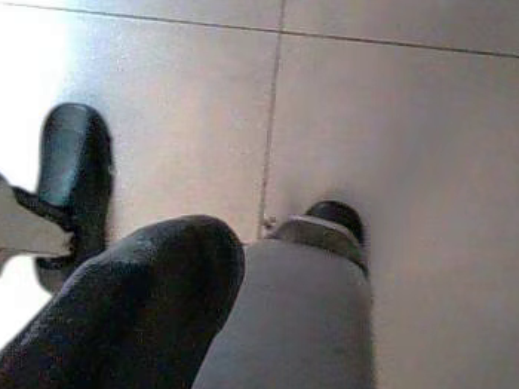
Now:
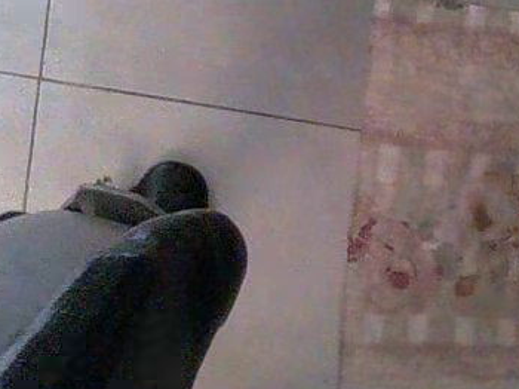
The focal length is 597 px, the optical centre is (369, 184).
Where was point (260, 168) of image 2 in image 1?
[482, 106]
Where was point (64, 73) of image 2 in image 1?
[301, 25]
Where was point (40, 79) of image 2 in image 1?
[280, 32]
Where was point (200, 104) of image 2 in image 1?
[424, 47]
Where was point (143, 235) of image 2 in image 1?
on the gripper
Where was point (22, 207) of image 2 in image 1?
[268, 150]
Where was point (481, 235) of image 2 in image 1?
out of view
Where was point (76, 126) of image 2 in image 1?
[312, 74]
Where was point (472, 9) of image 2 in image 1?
out of view
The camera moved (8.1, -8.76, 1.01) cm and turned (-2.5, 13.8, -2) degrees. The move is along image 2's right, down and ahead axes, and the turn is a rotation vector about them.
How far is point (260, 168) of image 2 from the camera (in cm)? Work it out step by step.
Match in image 1: (482, 106)
Lens distortion: small
Without the rotation = (482, 106) rotated by (2.5, -13.8, 2) degrees = (340, 82)
Shift in y = 82 − 168 = -86 px
Pixels from centre = 82 − 184 = -102 px
Depth = (focal length × move down − pixels from centre × move ahead) ÷ shift = (597 × (-8.76) − (-102) × 1.01) ÷ (-86) = (-5229.72 − (-103.02)) ÷ (-86) = -5126.7 ÷ (-86) = 59.6 cm
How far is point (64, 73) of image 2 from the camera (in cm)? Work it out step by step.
Match in image 1: (301, 25)
Lens distortion: small
Without the rotation = (301, 25) rotated by (2.5, -13.8, 2) degrees = (153, -19)
Shift in y = -19 − 73 = -92 px
Pixels from centre = -19 − 184 = -203 px
Depth = (focal length × move down − pixels from centre × move ahead) ÷ shift = (597 × (-8.76) − (-203) × 1.01) ÷ (-92) = (-5229.72 − (-205.03)) ÷ (-92) = -5024.69 ÷ (-92) = 54.6 cm
